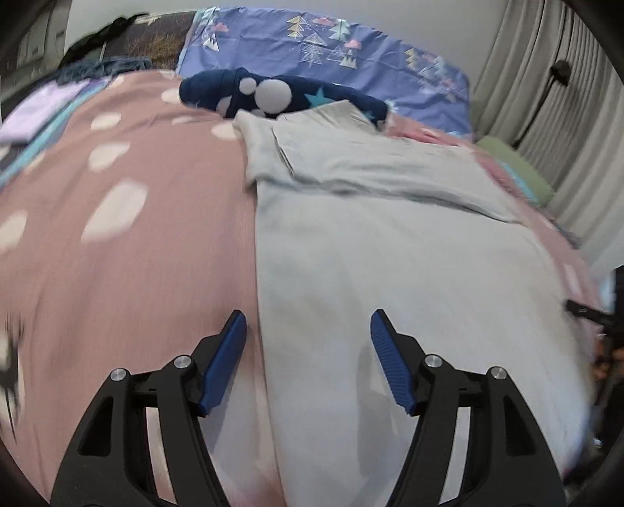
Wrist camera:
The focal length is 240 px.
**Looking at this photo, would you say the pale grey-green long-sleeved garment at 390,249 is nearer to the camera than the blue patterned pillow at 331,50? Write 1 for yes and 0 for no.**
1

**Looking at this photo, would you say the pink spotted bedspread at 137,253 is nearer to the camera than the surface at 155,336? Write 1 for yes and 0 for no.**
0

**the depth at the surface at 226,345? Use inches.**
3.3 in.

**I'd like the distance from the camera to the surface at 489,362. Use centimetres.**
12.0 cm.

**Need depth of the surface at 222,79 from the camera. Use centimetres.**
29.3 cm.

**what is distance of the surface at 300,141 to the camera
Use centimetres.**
25.5 cm.

